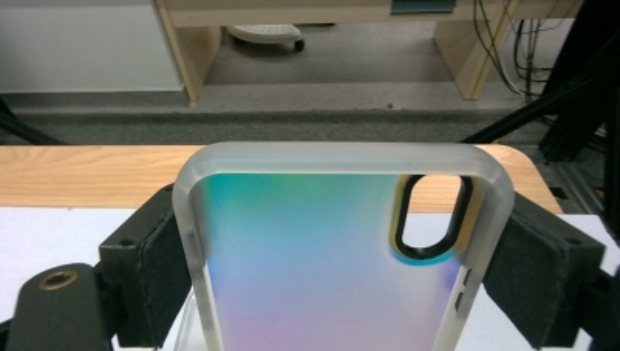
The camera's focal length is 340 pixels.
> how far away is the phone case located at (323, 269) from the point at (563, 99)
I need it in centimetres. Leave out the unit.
116.2
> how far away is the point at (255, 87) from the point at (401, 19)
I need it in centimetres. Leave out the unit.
68.0
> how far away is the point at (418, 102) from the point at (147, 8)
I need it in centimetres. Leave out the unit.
108.7
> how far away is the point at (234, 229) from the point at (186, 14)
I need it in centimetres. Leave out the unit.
132.4
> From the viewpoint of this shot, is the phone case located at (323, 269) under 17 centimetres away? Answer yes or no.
yes
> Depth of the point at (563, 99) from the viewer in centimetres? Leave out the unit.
96.2
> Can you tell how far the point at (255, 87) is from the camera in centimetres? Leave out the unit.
152.2
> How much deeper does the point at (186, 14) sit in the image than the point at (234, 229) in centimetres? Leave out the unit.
110.9
